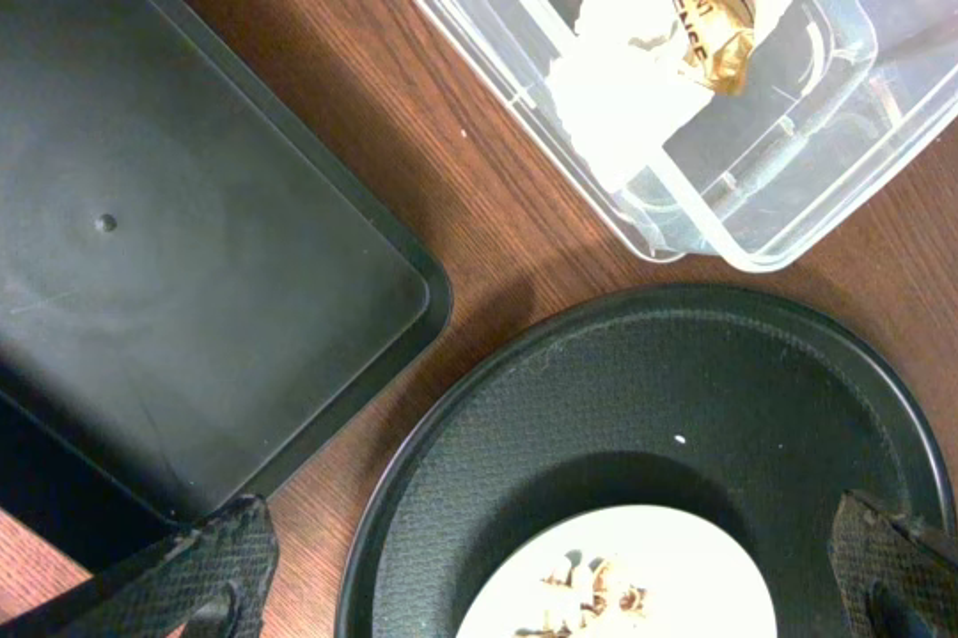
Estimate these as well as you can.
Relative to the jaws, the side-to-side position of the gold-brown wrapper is 7.8 cm to the right.
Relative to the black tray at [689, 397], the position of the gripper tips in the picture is lower.
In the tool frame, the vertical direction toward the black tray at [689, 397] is down.
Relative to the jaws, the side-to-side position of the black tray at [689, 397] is 7.4 cm to the right.
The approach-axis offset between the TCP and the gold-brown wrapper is 22.4 cm.
